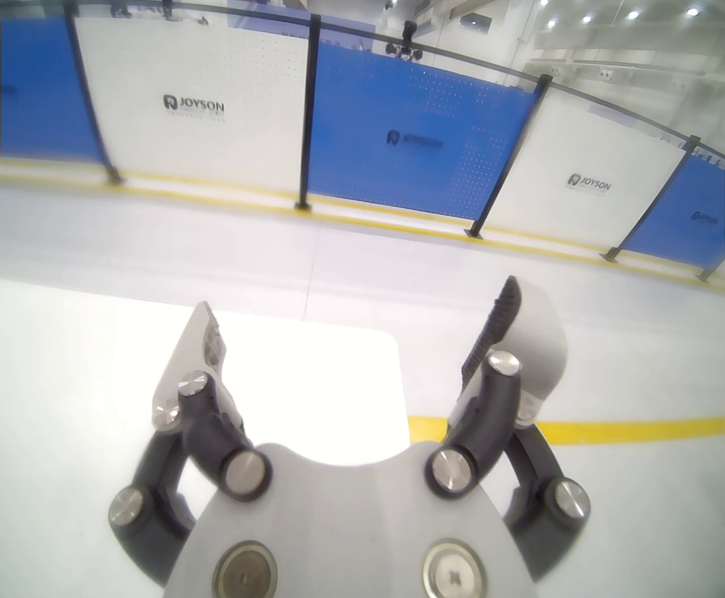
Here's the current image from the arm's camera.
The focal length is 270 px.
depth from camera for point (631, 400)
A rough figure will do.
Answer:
128 centimetres.
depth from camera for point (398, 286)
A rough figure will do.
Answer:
161 centimetres.
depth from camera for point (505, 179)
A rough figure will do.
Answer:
204 centimetres.
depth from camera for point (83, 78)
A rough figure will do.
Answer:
153 centimetres.
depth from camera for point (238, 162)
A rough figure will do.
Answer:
194 centimetres.
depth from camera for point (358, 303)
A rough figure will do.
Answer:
145 centimetres.
